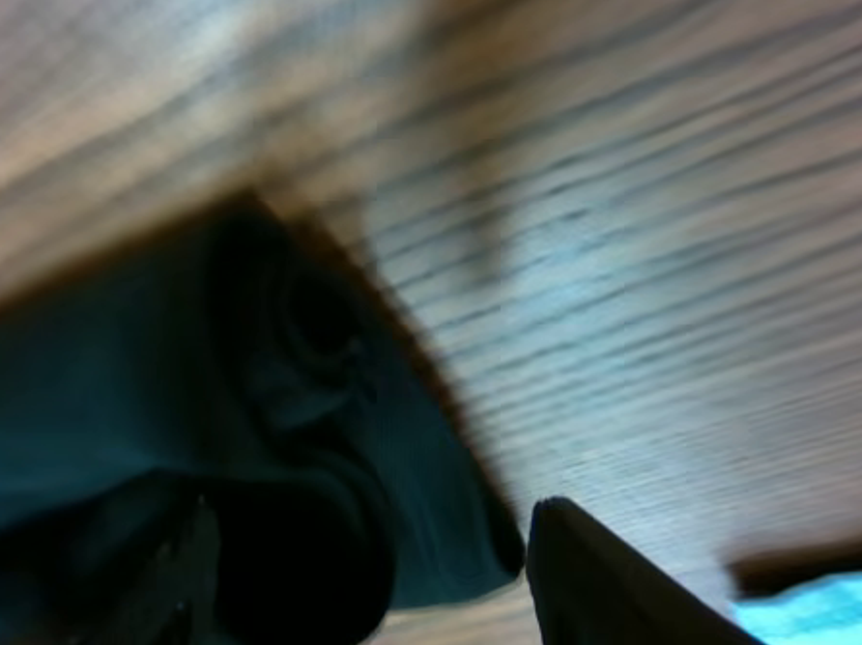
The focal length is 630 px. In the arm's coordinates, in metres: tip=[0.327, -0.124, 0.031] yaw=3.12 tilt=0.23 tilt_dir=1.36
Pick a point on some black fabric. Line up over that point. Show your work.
Black fabric: pixel (198, 375)
Going straight down, the gripper lands at: (380, 363)
Gap right in the image ≈ -0.036 m
Gap up in the image ≈ -0.002 m
Image right, in the arm's axes = (cos(yaw), sin(yaw)) = (cos(3.12), sin(3.12)) = (-1.000, 0.022)
Image up, in the arm's axes = (-sin(yaw), cos(yaw)) = (-0.022, -1.000)
Move = gap right × image right + gap up × image up = -0.036 × (-1.000, 0.022) + (-0.002) × (-0.022, -1.000) = (0.036, 0.001) m
Target = tip + move = (0.327, -0.124) + (0.036, 0.001) = (0.363, -0.123) m
Distance to move = √(0.036² + 0.001²) = 0.036 m
Lined up to begin with (within 0.02 m)? 0.036 ≥ 0.02, so no
